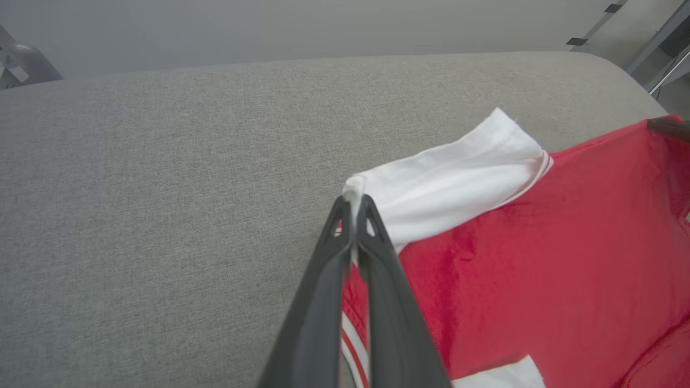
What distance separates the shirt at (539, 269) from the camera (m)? 0.221 m
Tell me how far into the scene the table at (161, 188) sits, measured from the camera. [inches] 7.9 in
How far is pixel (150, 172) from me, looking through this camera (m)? 0.206 m
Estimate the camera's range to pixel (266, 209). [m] 0.205 m
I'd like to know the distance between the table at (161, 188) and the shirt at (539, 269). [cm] 31.8 cm
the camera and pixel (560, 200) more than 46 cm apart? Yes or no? no
